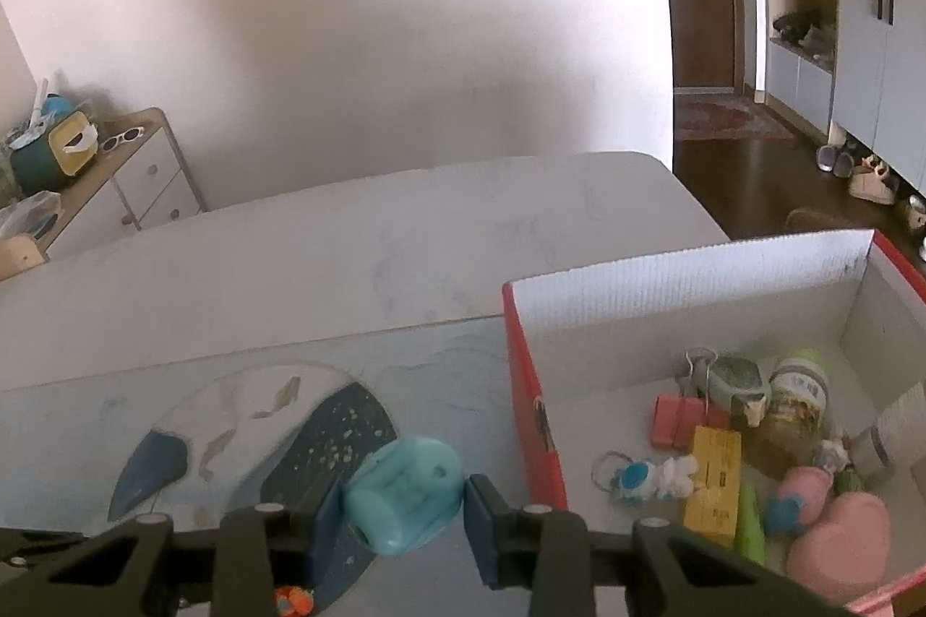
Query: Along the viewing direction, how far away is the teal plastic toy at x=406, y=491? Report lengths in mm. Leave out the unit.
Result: 128
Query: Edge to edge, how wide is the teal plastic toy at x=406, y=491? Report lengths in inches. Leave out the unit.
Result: 1.3
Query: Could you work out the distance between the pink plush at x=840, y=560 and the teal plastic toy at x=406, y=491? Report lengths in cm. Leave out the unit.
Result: 25.8
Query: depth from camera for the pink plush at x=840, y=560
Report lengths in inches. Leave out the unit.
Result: 8.1
